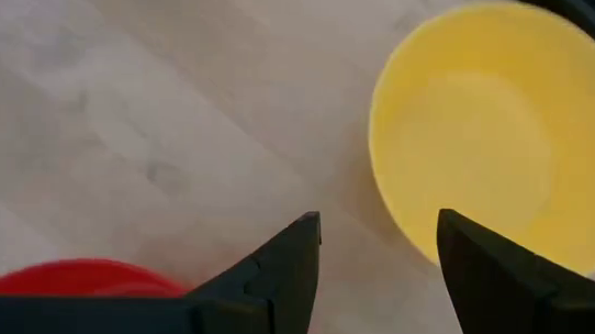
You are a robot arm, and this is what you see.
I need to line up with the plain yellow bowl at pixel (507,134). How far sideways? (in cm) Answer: Right by 7.8 cm.
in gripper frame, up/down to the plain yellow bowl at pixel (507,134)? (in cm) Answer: Up by 0.4 cm.
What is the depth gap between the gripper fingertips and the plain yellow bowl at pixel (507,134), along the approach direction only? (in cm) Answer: 8.7 cm.
